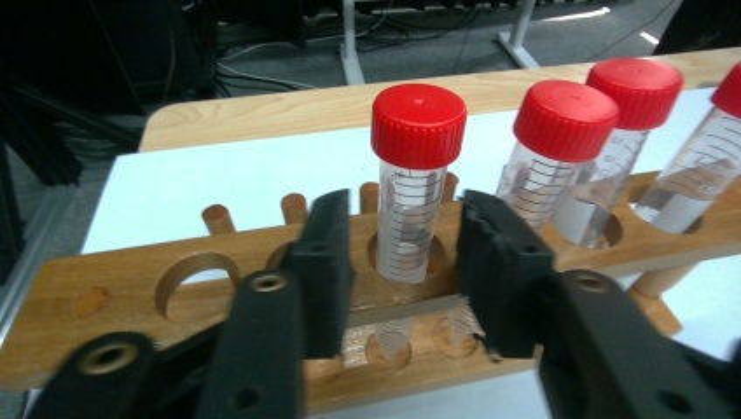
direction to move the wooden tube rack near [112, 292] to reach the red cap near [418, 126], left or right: right
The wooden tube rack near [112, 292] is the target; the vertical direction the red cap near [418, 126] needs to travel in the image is down.
